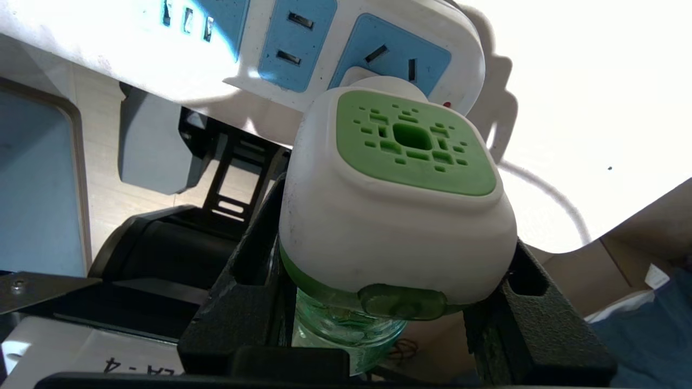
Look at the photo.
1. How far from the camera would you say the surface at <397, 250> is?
It's 73 mm away.
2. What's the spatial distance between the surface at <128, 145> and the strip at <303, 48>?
I'd say 841 mm.
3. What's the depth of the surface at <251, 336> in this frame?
Depth: 73 mm.
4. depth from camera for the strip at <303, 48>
It's roughly 145 mm from the lens.
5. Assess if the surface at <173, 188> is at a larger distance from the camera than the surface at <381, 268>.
yes
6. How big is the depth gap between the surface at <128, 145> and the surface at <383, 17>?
About 685 mm.
